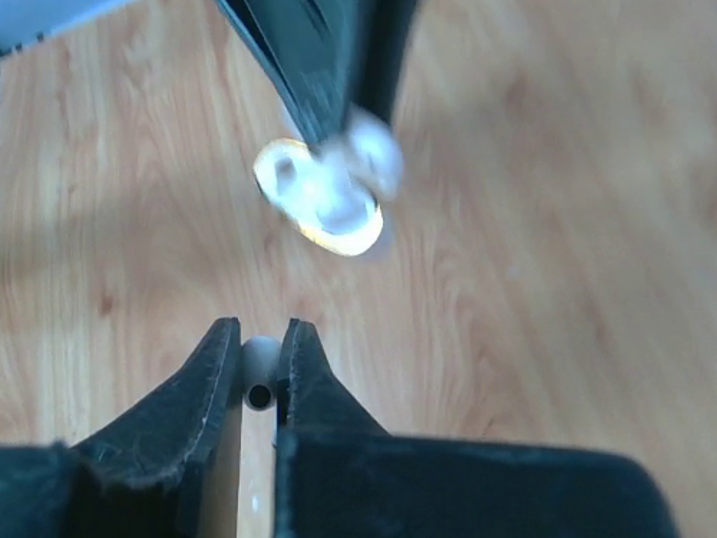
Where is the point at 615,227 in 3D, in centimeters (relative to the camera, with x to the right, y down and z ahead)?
(15.9, -2.6, 40.8)

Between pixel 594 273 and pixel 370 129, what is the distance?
0.250m

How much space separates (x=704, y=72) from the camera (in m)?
0.438

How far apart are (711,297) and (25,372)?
0.478 metres

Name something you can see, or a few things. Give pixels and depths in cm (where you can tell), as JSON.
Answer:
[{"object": "case", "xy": [331, 190], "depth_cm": 20.4}, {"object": "tiny white earbud", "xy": [260, 369]}]

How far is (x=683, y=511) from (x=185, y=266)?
0.351m

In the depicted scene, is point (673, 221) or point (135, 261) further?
point (135, 261)

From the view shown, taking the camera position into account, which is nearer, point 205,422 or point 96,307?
point 205,422

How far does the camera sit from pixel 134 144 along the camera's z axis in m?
0.534

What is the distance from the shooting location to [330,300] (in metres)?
0.430

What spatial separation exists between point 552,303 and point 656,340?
0.192 feet

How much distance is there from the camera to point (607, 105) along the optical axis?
0.444m

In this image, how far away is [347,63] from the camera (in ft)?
0.621

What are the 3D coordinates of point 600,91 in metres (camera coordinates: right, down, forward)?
(0.166, -0.124, 0.450)

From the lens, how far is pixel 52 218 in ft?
1.709

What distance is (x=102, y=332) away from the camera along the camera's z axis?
46.0cm

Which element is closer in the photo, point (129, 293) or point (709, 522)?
point (709, 522)

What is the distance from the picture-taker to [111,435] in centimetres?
7.8
